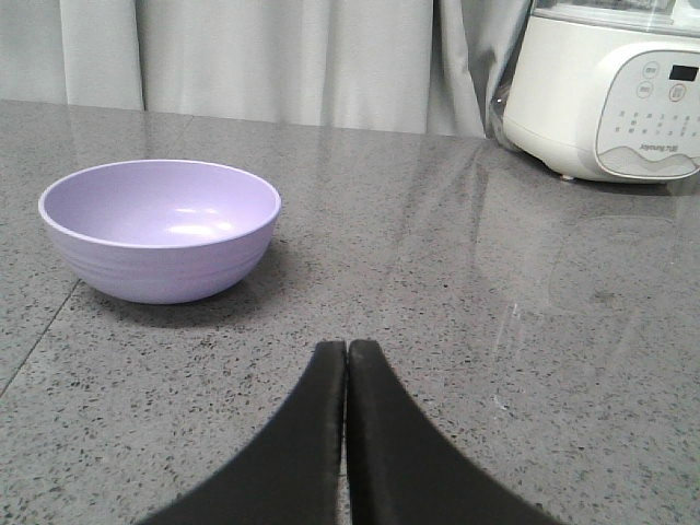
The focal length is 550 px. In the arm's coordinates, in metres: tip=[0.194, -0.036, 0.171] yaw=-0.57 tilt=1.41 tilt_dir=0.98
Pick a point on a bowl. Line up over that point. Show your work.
Bowl: at (162, 229)
Where the gripper would land: below the image
Error right in the image ≈ -0.109 m
Error up in the image ≈ 0.240 m
Image right, in the arm's axes = (cos(yaw), sin(yaw)) = (cos(-0.57), sin(-0.57)) = (0.842, -0.540)
Image up, in the arm's axes = (-sin(yaw), cos(yaw)) = (0.540, 0.842)
Move = error right × image right + error up × image up = -0.109 × (0.842, -0.540) + 0.240 × (0.540, 0.842) = (0.038, 0.261) m
Target = tip + move = (0.194, -0.036) + (0.038, 0.261) = (0.232, 0.225) m
Distance to move = √(0.038² + 0.261²) = 0.264 m
Lined up to begin with (within 0.02 m)? 0.264 ≥ 0.02, so no
